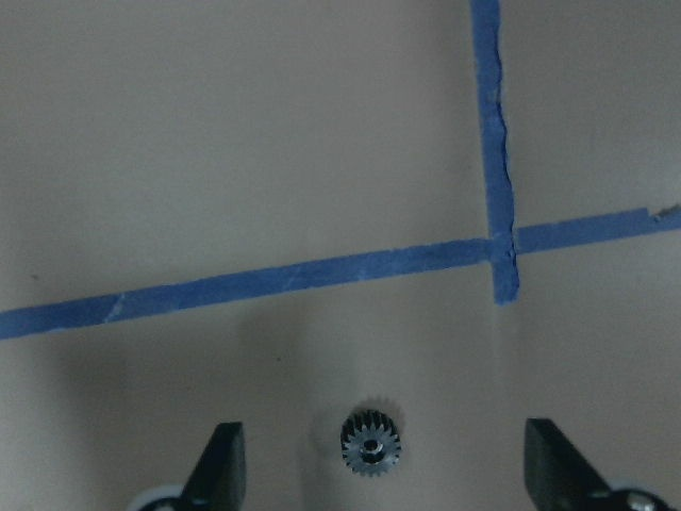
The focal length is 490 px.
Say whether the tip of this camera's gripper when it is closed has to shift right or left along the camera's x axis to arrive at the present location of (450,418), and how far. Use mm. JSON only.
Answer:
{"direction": "right", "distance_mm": 29}

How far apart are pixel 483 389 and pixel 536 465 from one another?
0.171ft

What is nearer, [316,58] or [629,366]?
[316,58]

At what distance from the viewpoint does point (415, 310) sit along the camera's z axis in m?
0.182

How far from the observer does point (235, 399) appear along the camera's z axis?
0.184m

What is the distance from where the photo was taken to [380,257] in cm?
17.7

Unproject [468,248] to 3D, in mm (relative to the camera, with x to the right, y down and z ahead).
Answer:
(45, -2, 179)

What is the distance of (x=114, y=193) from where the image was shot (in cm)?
16.7

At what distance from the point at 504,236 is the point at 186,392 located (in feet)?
0.426

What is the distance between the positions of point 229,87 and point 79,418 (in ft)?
0.432

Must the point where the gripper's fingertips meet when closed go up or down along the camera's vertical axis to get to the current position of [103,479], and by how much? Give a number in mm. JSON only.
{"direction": "down", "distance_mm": 27}

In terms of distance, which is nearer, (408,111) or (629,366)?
(408,111)

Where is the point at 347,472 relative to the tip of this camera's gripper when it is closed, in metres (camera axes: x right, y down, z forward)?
(-0.011, 0.027, 0.032)

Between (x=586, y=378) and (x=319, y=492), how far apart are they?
114mm

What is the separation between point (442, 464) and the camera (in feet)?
0.639

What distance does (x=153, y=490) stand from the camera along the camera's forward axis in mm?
188

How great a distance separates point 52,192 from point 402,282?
12.5cm

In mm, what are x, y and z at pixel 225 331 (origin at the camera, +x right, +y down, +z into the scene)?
(-44, 28, 179)

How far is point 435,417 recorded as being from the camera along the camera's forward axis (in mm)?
191

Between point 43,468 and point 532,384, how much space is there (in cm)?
18.9

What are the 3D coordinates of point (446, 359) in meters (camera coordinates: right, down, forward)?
(0.038, 0.040, 0.186)

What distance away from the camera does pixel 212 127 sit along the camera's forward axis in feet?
0.542

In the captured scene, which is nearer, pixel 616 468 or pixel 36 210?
pixel 36 210

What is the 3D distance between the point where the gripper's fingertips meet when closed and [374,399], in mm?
27

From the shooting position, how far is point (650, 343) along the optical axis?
191 mm
